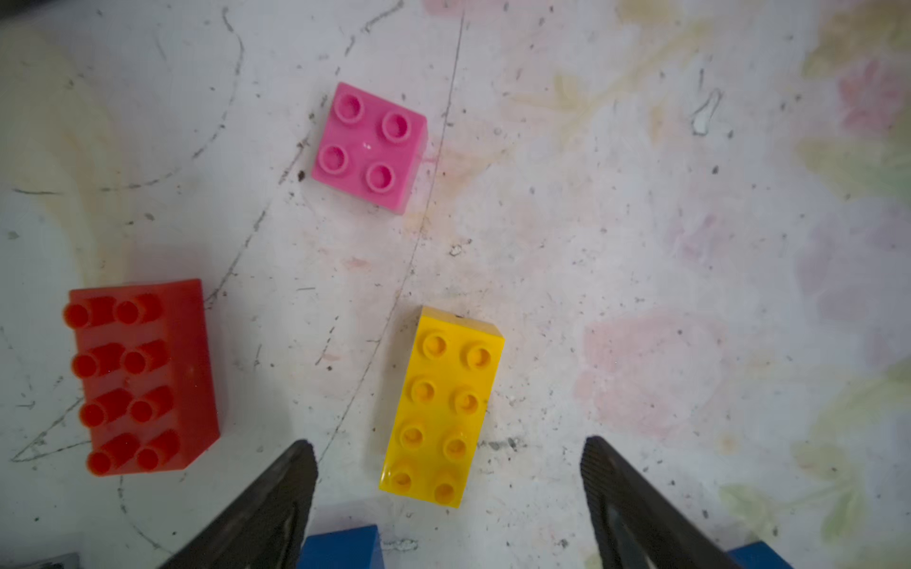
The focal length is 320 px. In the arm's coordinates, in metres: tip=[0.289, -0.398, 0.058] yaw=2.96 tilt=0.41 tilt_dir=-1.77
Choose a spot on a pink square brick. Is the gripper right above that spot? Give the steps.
Pink square brick: at (370, 147)
Where the gripper would land: (449, 419)
Gap right in the image ≈ -0.026 m
Gap up in the image ≈ 0.091 m
Image right, in the arm's axes = (cos(yaw), sin(yaw)) = (cos(2.96), sin(2.96)) = (-0.984, 0.181)
Image up, in the arm's axes = (-sin(yaw), cos(yaw)) = (-0.181, -0.984)
Move = gap right × image right + gap up × image up = -0.026 × (-0.984, 0.181) + 0.091 × (-0.181, -0.984) = (0.009, -0.094) m
New position = tip + move = (0.289, -0.398) + (0.009, -0.094) = (0.298, -0.492) m
Distance to move = √(0.009² + (-0.094)²) = 0.094 m
Lined up (within 0.02 m)? 0.094 ≥ 0.02, so no
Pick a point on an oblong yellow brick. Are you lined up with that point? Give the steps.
Oblong yellow brick: at (443, 404)
Where the gripper would land: (449, 419)
Gap right in the image ≈ -0.002 m
Gap up in the image ≈ 0.006 m
Image right, in the arm's axes = (cos(yaw), sin(yaw)) = (cos(2.96), sin(2.96)) = (-0.984, 0.181)
Image up, in the arm's axes = (-sin(yaw), cos(yaw)) = (-0.181, -0.984)
Move = gap right × image right + gap up × image up = -0.002 × (-0.984, 0.181) + 0.006 × (-0.181, -0.984) = (0.001, -0.006) m
New position = tip + move = (0.289, -0.398) + (0.001, -0.006) = (0.290, -0.404) m
Distance to move = √(0.001² + (-0.006)²) = 0.006 m
Lined up (within 0.02 m)? 0.006 < 0.02, so yes
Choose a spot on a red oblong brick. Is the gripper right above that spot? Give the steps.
Red oblong brick: at (143, 374)
Where the gripper would land: (449, 419)
Gap right in the image ≈ -0.104 m
Gap up in the image ≈ 0.019 m
Image right, in the arm's axes = (cos(yaw), sin(yaw)) = (cos(2.96), sin(2.96)) = (-0.984, 0.181)
Image up, in the arm's axes = (-sin(yaw), cos(yaw)) = (-0.181, -0.984)
Move = gap right × image right + gap up × image up = -0.104 × (-0.984, 0.181) + 0.019 × (-0.181, -0.984) = (0.099, -0.038) m
New position = tip + move = (0.289, -0.398) + (0.099, -0.038) = (0.388, -0.436) m
Distance to move = √(0.099² + (-0.038)²) = 0.106 m
Lined up (within 0.02 m)? 0.106 ≥ 0.02, so no
